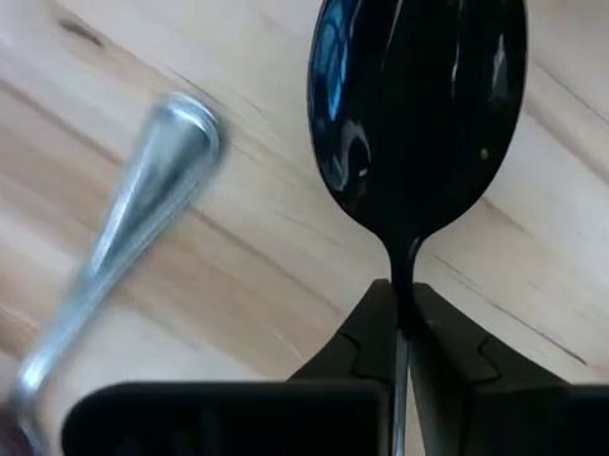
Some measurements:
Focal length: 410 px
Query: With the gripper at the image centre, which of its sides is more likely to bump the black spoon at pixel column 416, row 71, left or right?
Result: right
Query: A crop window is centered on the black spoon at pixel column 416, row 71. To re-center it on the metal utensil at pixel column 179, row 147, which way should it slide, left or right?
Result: left
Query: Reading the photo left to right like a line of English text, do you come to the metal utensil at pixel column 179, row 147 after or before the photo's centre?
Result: before
